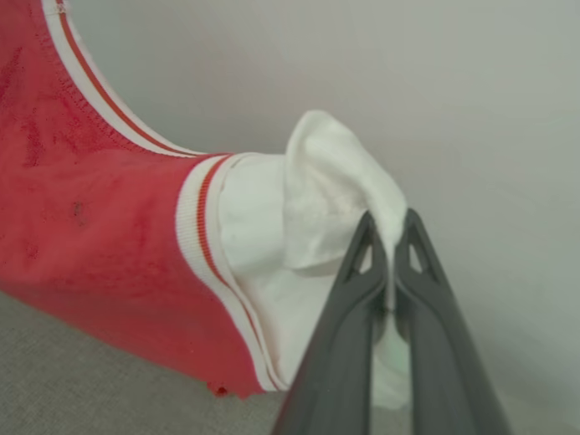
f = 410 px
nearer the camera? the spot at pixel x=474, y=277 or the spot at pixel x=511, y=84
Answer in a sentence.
The spot at pixel x=511, y=84 is nearer.
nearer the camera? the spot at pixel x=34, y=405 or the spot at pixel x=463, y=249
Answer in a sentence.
The spot at pixel x=34, y=405 is nearer.
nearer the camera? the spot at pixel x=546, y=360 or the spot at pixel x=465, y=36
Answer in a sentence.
The spot at pixel x=465, y=36 is nearer.
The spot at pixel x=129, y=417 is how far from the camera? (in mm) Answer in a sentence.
The camera is 254 mm from the spot at pixel x=129, y=417.
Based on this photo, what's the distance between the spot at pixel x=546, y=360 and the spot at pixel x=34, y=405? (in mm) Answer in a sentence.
It comes to 489 mm.
